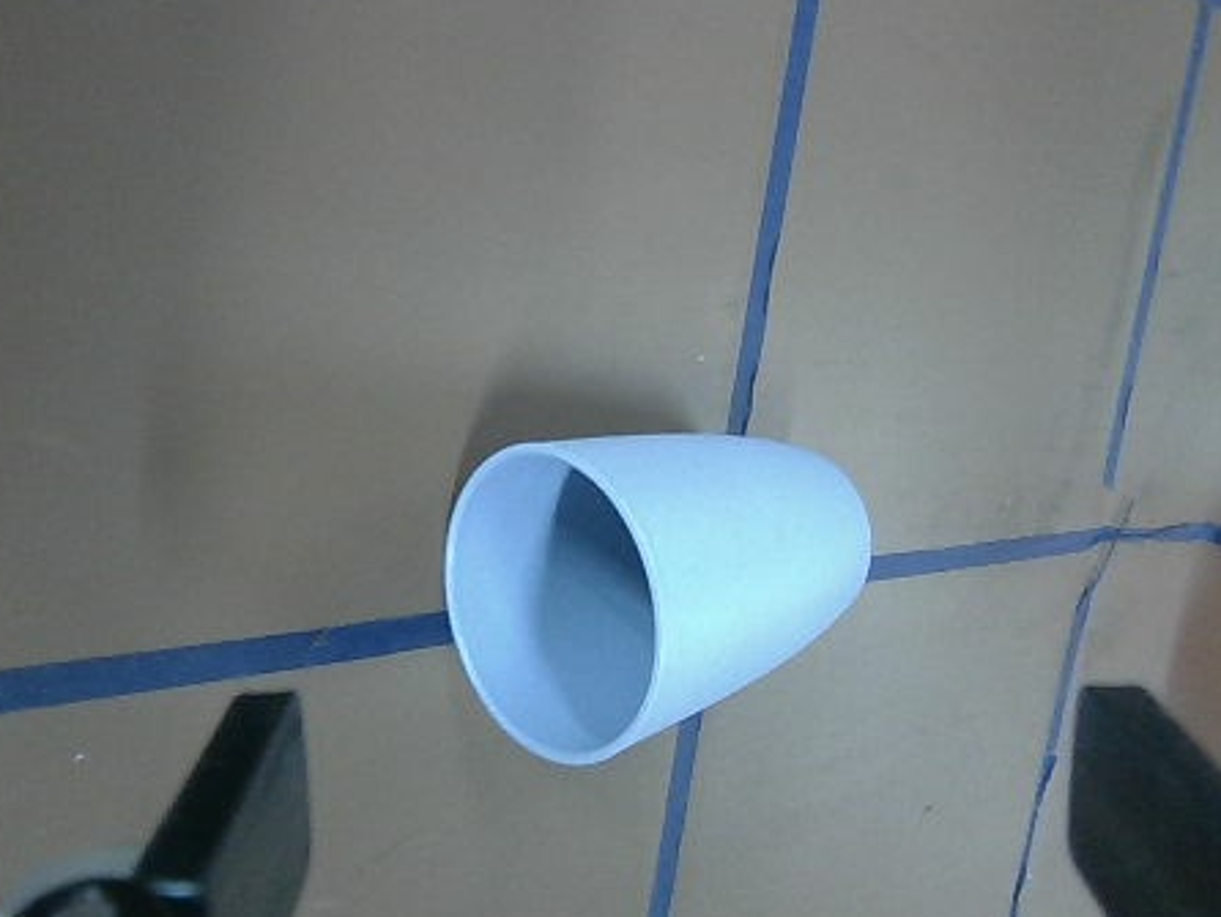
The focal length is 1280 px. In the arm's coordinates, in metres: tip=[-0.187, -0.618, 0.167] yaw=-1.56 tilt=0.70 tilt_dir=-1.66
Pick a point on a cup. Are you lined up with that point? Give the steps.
Cup: at (587, 611)
Going straight down, the gripper lands at: (169, 424)
Error right in the image ≈ 0.106 m
Error up in the image ≈ -0.072 m
Image right, in the arm's axes = (cos(yaw), sin(yaw)) = (cos(-1.56), sin(-1.56)) = (0.011, -1.000)
Image up, in the arm's axes = (-sin(yaw), cos(yaw)) = (1.000, 0.011)
Move = error right × image right + error up × image up = 0.106 × (0.011, -1.000) + (-0.072) × (1.000, 0.011) = (-0.071, -0.107) m
Target = tip + move = (-0.187, -0.618) + (-0.071, -0.107) = (-0.258, -0.725) m
Length of the move = √((-0.071)² + (-0.107)²) = 0.128 m
Lined up (within 0.02 m)? 0.128 ≥ 0.02, so no
